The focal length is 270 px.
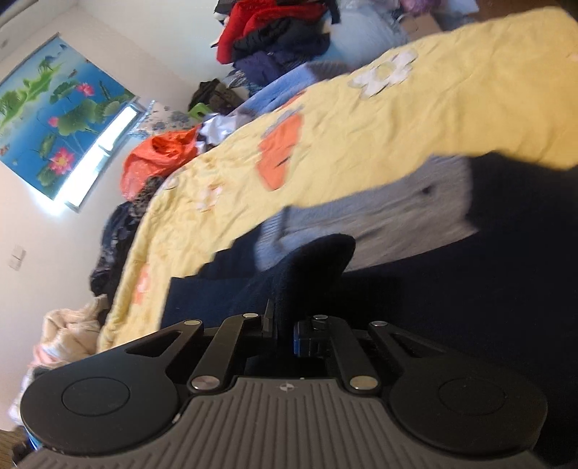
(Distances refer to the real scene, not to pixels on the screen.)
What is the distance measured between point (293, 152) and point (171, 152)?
652mm

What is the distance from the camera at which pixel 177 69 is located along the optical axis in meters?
2.20

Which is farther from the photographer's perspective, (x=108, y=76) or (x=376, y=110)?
(x=108, y=76)

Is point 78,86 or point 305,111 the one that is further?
point 78,86

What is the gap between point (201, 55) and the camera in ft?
6.62

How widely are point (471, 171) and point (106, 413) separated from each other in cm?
22.6

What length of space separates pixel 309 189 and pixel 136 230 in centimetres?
62.5

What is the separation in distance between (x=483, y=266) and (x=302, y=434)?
0.14 meters

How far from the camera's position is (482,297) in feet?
0.38

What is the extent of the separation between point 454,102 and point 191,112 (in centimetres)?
229.2

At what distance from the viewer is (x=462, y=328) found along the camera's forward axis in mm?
116

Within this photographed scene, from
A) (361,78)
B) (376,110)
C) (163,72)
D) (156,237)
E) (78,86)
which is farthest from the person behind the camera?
(163,72)

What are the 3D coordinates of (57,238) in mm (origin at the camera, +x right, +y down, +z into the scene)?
(-1736, -23, 1507)

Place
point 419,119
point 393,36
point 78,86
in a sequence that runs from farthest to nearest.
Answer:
point 78,86
point 393,36
point 419,119

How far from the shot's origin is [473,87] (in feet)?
0.59

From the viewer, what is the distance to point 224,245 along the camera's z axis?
1.153ft

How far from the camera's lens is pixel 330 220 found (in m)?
0.24

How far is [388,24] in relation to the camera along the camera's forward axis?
1035mm

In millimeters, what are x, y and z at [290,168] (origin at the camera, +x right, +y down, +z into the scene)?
(6, -92, 331)

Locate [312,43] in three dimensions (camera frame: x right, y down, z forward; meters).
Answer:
(0.141, -1.041, 1.126)

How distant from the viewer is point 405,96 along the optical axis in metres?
0.24

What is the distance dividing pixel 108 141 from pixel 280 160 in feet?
7.37

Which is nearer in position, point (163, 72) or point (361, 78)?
point (361, 78)
